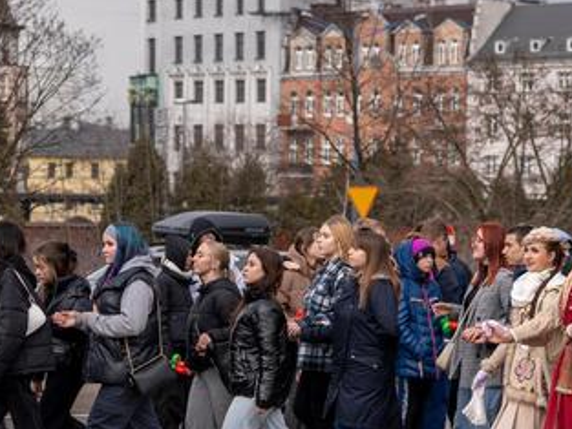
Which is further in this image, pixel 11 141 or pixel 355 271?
pixel 11 141

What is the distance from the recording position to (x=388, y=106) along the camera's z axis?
7205 cm

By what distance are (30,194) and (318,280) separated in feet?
139

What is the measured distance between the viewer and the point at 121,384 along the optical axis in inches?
549

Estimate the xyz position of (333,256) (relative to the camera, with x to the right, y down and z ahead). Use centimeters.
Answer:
(32, 28, 1456)

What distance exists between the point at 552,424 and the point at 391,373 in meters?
2.25

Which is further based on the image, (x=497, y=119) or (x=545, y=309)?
(x=497, y=119)

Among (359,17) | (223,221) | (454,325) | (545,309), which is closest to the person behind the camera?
(545,309)

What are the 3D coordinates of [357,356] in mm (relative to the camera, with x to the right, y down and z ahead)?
(472, 944, 14341)

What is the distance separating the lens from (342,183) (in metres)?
72.8

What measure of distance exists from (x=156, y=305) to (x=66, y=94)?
41134mm

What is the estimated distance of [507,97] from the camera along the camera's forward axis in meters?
60.7

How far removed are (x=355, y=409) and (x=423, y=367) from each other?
4.51 feet

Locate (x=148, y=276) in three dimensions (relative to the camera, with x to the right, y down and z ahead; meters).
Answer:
(-0.88, 0.40, 13.93)

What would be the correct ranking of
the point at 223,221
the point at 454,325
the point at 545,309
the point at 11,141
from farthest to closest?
the point at 11,141
the point at 223,221
the point at 454,325
the point at 545,309

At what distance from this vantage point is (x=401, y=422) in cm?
1451

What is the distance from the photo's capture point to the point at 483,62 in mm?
68743

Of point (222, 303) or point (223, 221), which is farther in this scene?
point (223, 221)

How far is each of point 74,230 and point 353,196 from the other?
70.7 ft

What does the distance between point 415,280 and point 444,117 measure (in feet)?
176

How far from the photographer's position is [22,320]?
13181 millimetres

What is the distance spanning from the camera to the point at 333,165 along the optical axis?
7297 cm

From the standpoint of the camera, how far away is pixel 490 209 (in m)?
53.6
